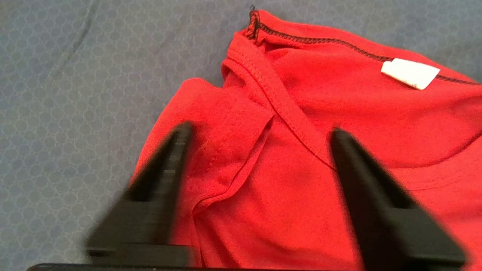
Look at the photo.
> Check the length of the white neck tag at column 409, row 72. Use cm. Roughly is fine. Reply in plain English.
The physical length of the white neck tag at column 409, row 72 comes to roughly 3 centimetres.
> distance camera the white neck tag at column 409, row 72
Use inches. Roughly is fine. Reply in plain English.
The white neck tag at column 409, row 72 appears at a camera distance of 6 inches.
